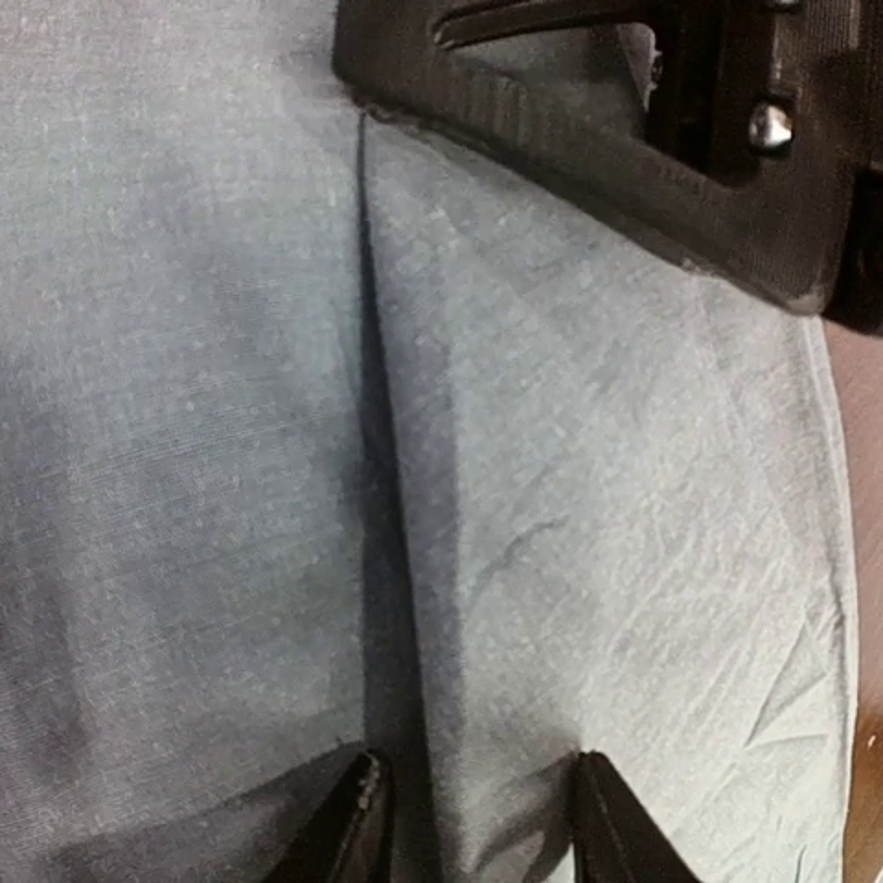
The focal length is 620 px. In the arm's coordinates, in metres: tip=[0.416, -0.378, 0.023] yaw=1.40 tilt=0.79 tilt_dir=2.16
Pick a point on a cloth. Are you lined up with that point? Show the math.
Cloth: pixel (298, 446)
Spot straight below the gripper: (479, 779)
Error right in the picture ≈ -0.029 m
Error up in the picture ≈ 0.054 m
Picture right, in the arm's axes = (cos(yaw), sin(yaw)) = (cos(1.40), sin(1.40)) = (0.170, 0.985)
Picture up, in the arm's axes = (-sin(yaw), cos(yaw)) = (-0.985, 0.170)
Move = error right × picture right + error up × picture up = -0.029 × (0.170, 0.985) + 0.054 × (-0.985, 0.170) = (-0.058, -0.019) m
New position = tip + move = (0.416, -0.378) + (-0.058, -0.019) = (0.358, -0.397) m
Length of the move = √((-0.058)² + (-0.019)²) = 0.061 m
Lined up (within 0.02 m)? 0.061 ≥ 0.02, so no
